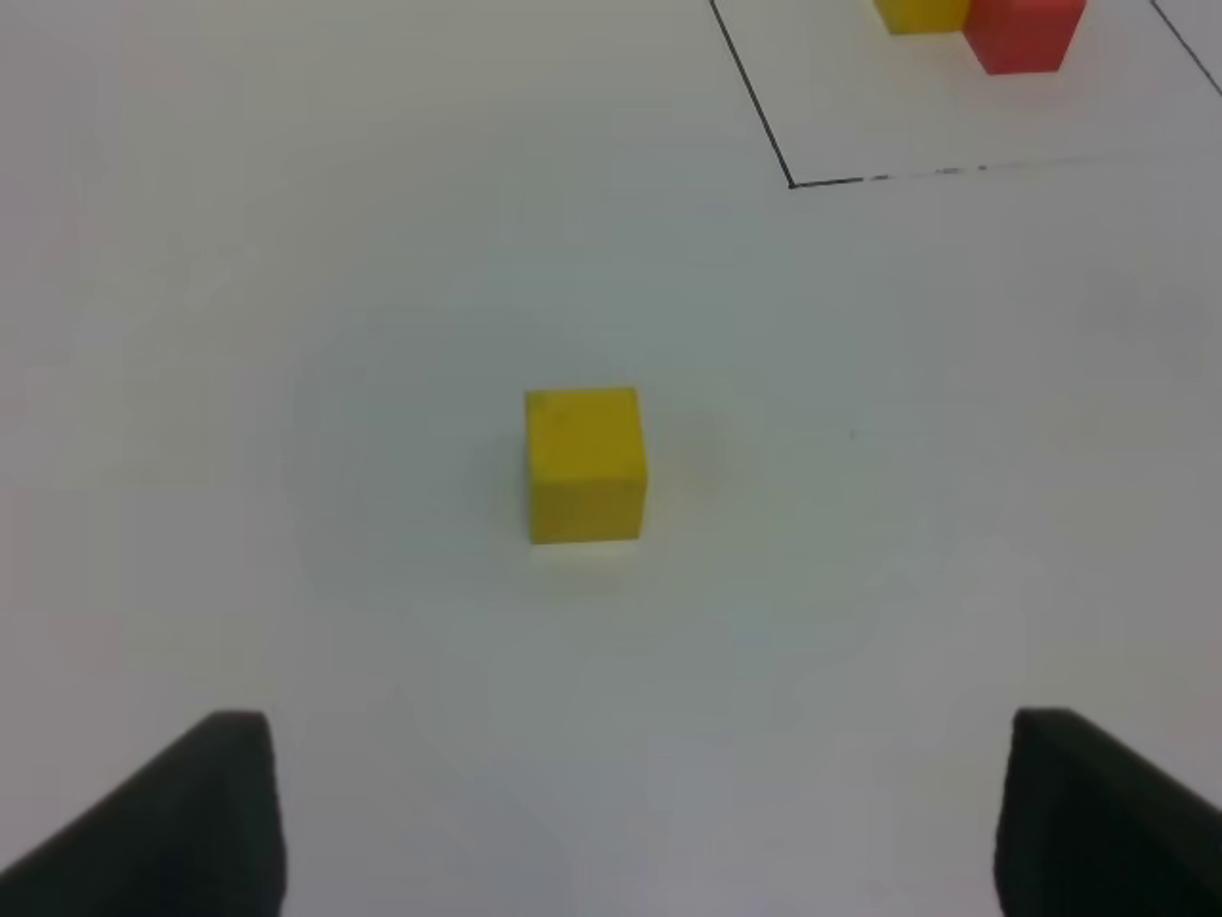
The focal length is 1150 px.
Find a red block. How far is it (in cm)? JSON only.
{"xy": [1020, 37], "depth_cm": 58.6}
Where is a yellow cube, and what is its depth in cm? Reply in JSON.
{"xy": [587, 463], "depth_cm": 38.2}
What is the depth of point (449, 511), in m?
0.415
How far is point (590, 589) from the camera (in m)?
0.397
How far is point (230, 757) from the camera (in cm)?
11.2
